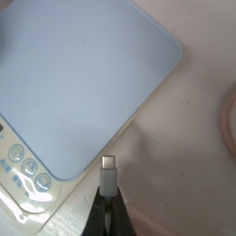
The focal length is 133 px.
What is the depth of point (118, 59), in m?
0.10
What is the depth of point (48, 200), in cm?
10.2
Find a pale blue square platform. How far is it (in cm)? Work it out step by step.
Position in the image: (68, 82)
Edges: (5, 10), (127, 119)
Apparent span = √((127 − 5)² + (119 − 10)²) = 164 px
True span ≈ 12.9 cm
Distance = focal length × true span / apparent span = 133 × 12.9 / 164 = 10.5 cm
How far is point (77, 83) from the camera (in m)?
0.10
